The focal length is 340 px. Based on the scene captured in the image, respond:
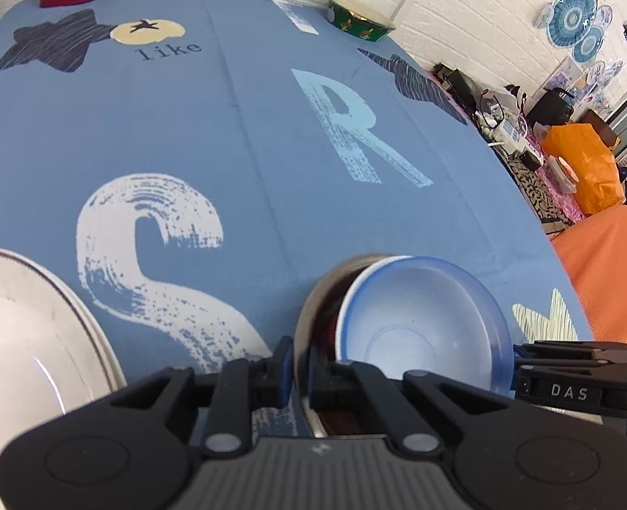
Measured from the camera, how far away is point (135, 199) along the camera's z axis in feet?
0.702

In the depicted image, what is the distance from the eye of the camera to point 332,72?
0.438 metres

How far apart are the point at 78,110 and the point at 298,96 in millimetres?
242

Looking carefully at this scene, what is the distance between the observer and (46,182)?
188 millimetres

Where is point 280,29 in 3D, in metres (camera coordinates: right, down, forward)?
(-0.060, -0.382, 0.475)

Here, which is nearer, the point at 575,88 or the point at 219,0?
the point at 219,0

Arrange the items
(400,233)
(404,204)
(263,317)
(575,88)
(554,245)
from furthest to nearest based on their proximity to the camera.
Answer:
(575,88)
(554,245)
(404,204)
(400,233)
(263,317)

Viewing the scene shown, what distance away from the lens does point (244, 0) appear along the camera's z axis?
20.44 inches

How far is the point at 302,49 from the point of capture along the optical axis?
45.1 centimetres

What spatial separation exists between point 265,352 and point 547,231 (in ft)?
2.589

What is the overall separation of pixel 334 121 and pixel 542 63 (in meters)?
1.235

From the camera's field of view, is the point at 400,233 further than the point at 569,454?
Yes

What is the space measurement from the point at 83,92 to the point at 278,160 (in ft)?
0.708

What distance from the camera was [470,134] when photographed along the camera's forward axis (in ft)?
1.718

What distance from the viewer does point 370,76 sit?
0.485 meters

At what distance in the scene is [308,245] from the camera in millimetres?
251

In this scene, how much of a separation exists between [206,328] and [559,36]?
1.490 metres

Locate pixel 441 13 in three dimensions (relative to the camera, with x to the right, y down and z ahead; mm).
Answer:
(354, -686, 720)

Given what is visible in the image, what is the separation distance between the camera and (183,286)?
0.649 feet

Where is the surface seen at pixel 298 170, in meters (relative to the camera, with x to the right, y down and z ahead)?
(-0.014, -0.075, 0.292)

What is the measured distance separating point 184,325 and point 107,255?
0.069 metres

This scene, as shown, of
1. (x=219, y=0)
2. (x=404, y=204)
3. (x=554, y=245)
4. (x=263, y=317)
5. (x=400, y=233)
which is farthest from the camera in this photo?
(x=554, y=245)

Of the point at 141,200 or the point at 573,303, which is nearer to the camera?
the point at 141,200
